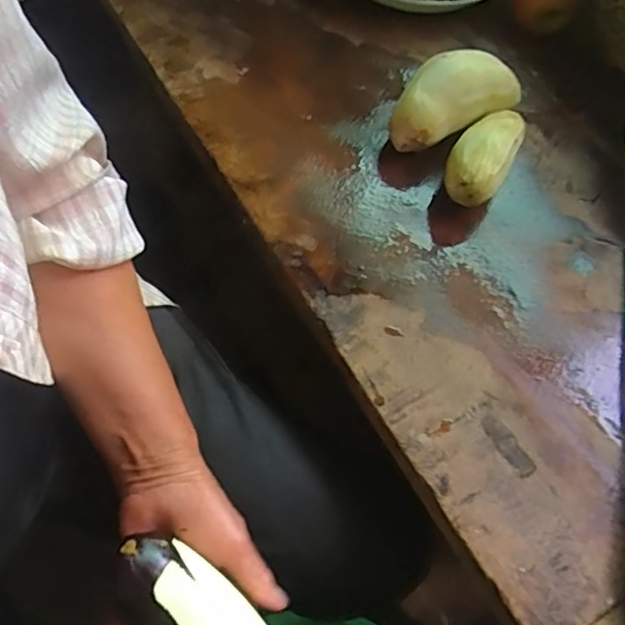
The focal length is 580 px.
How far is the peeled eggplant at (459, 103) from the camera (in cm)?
47.7
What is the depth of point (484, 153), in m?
0.43
